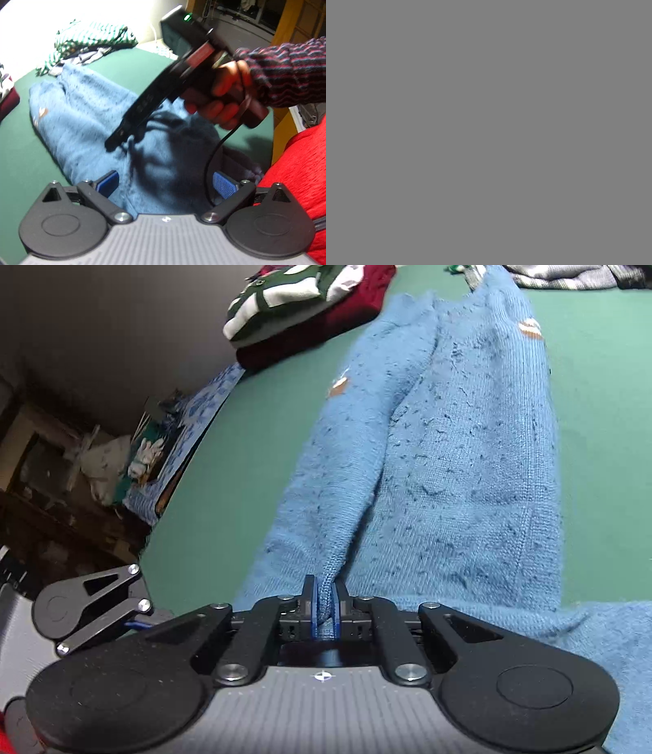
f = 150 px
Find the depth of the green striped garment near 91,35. Depth: 38.5 cm.
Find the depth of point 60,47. Depth: 34.9 cm.
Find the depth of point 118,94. Depth: 27.0 cm.
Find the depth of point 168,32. Depth: 14.2 cm.
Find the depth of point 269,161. Depth: 25.3 cm.
